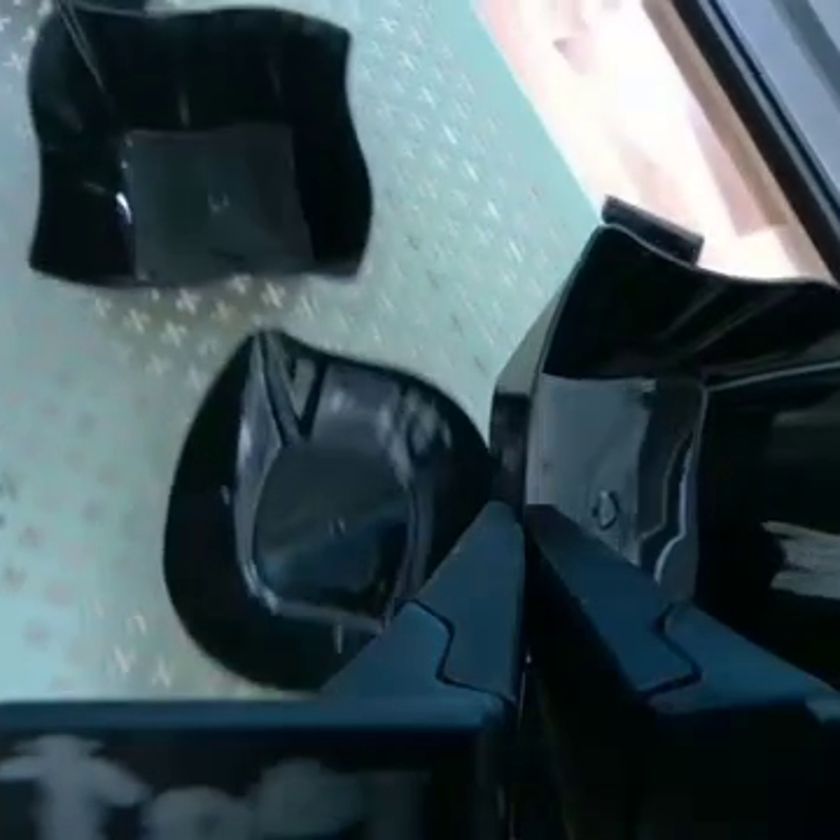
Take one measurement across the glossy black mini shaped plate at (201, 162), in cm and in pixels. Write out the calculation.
Real size ~ 8.5 cm
Edge pixels: (39, 144), (358, 140)
Size in pixels = sqrt((358 - 39)**2 + (144 - 140)**2) = 319 px
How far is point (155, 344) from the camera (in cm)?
22.4
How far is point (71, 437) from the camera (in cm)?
21.2
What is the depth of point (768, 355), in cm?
14.2
